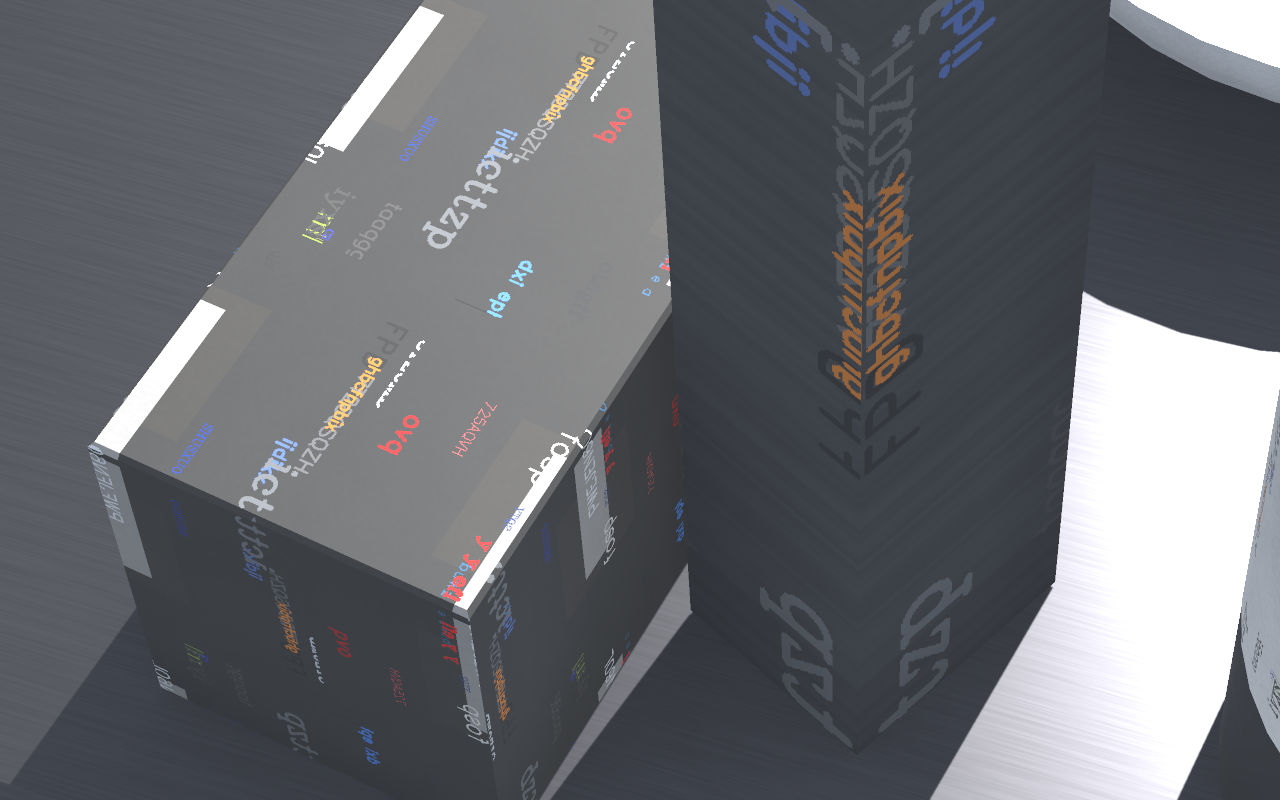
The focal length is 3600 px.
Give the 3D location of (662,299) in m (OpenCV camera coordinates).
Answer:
(0.003, -0.015, 0.538)

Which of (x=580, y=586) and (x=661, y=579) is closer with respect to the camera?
(x=580, y=586)

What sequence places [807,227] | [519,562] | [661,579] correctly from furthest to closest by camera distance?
1. [661,579]
2. [519,562]
3. [807,227]

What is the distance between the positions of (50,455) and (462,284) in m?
0.107

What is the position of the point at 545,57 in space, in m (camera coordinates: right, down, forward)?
(-0.015, -0.054, 0.565)

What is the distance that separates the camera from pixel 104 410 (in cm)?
61.8

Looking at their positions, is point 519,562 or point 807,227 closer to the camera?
point 807,227

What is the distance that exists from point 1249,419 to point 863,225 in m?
0.167

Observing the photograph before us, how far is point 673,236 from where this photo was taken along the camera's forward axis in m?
0.505

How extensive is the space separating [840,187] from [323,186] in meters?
0.121

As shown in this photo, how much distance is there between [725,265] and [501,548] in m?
0.053

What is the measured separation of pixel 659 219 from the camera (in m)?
0.546

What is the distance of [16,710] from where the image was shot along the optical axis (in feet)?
1.919

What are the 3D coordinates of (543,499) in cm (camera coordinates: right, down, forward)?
(-1.4, 1.4, 51.9)

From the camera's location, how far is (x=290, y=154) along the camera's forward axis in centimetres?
64.9

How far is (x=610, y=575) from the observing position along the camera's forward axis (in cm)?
56.0

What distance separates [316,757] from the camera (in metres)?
0.575

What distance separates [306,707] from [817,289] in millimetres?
128

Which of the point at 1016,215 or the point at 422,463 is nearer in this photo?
the point at 1016,215

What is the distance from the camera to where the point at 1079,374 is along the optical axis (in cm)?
61.3

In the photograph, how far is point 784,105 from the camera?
455 millimetres

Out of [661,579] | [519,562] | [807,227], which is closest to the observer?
[807,227]

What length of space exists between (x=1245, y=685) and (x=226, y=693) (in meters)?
0.160
